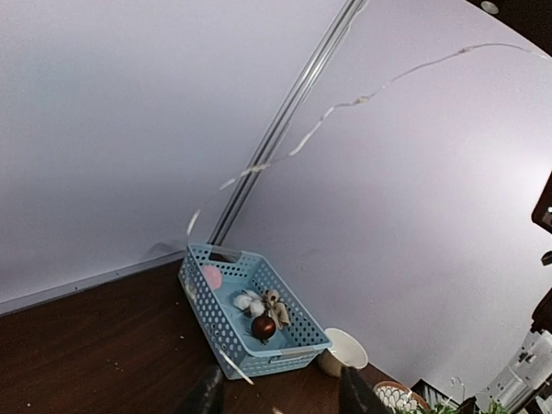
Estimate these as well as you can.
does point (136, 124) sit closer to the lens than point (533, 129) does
Yes
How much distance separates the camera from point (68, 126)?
31.3 centimeters
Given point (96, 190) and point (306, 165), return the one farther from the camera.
Point (306, 165)
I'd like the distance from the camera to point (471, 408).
42.9 centimeters
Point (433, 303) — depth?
68.7 centimeters
